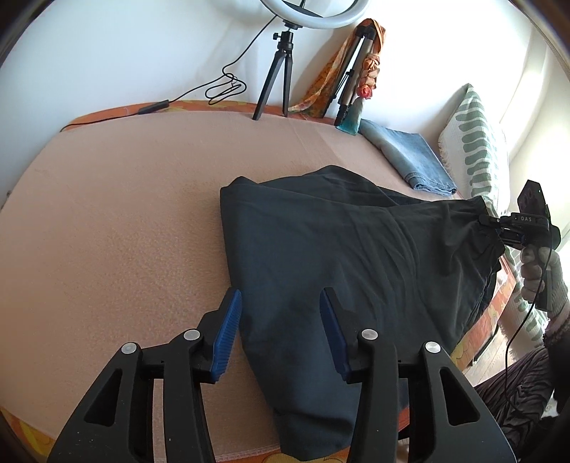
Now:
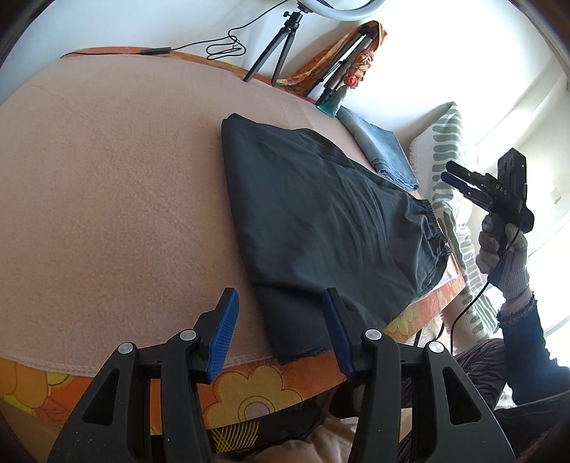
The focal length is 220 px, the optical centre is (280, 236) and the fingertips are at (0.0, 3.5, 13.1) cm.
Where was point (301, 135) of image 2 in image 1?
[325, 177]
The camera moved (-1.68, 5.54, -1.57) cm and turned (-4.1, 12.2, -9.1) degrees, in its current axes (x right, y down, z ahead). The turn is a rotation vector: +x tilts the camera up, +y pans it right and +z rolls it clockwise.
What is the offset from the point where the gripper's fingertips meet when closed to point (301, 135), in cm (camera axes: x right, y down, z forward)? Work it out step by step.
Match in image 1: (325, 177)
Lens distortion: too large to triangulate
Depth: about 30.0 cm
Right of the camera: about 3.1 cm
Down from the camera: about -14.9 cm
From the fingertips = (right, down, depth) - fingertips = (3.1, -14.9, 30.0) - (0.0, 3.5, 13.1) = (3.1, -18.4, 16.9) cm
Between the fingers? no
